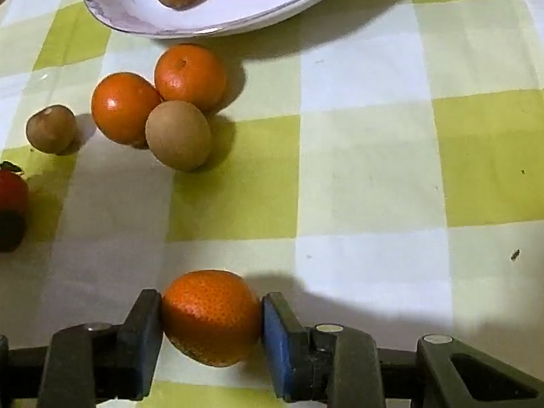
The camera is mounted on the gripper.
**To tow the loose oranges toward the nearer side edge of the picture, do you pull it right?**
no

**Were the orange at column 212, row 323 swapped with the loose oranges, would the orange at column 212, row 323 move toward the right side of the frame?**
no

